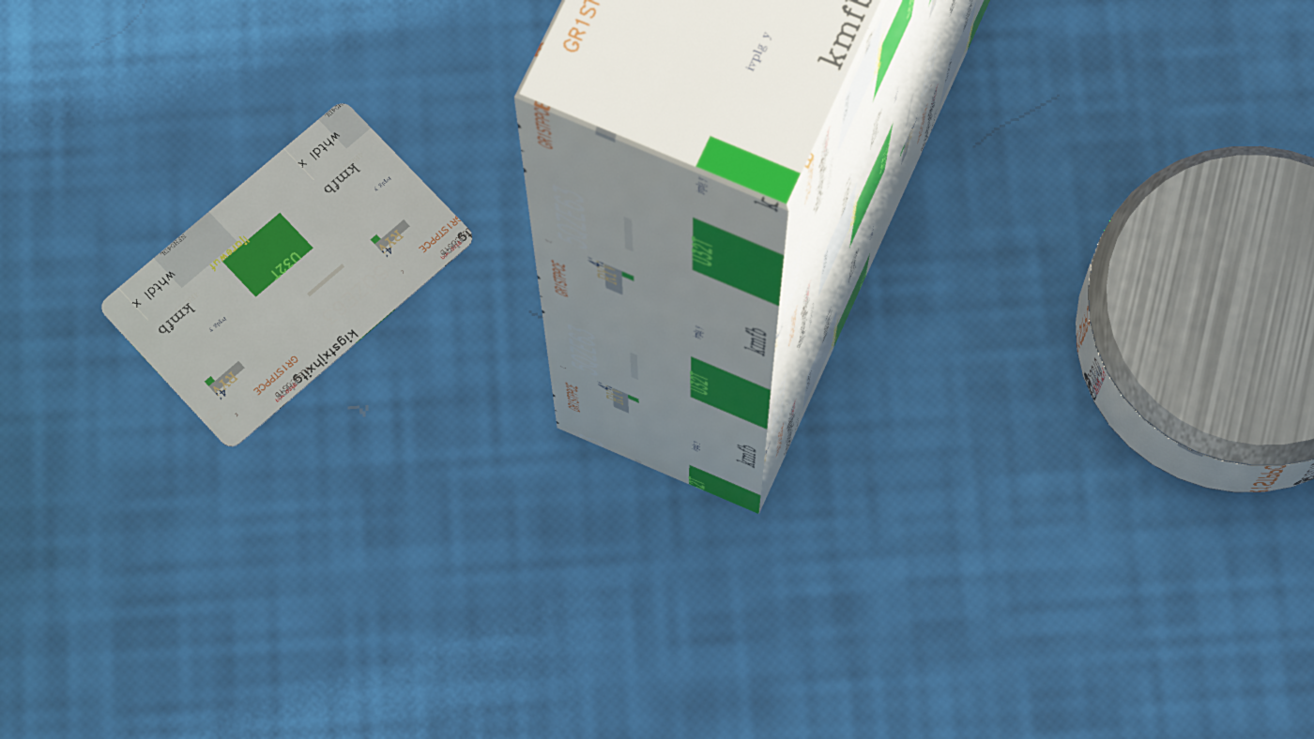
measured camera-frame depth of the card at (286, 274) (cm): 83
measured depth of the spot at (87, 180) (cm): 84
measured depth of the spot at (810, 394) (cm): 82
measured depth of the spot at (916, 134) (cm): 80
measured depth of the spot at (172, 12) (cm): 86
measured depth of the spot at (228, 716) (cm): 80
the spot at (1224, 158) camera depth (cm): 81
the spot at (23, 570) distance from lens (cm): 81
